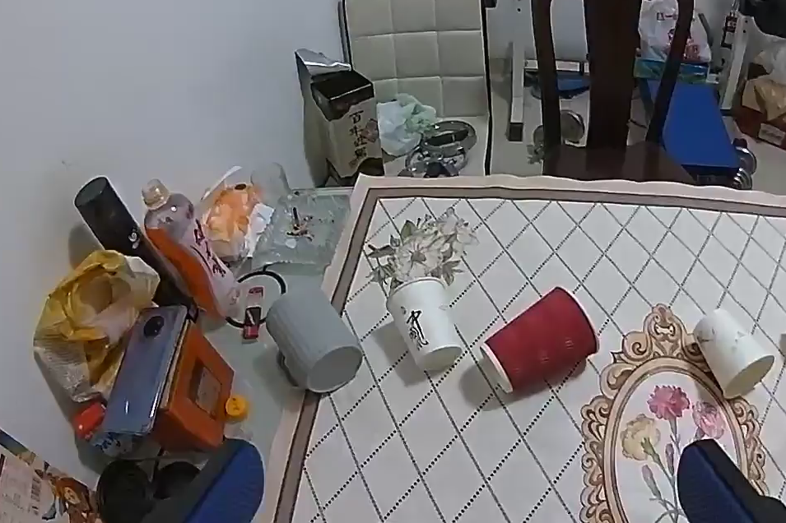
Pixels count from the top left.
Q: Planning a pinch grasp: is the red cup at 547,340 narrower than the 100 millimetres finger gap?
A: Yep.
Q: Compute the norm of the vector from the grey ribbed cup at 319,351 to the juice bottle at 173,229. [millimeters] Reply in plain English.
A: approx 231 millimetres
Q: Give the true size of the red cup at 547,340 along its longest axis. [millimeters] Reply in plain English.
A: Probably 120 millimetres.
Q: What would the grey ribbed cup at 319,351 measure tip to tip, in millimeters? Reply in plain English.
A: Probably 124 millimetres.
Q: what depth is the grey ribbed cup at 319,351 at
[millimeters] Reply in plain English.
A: Roughly 522 millimetres.
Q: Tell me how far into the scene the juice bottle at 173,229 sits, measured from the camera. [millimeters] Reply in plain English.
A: Estimated at 515 millimetres.
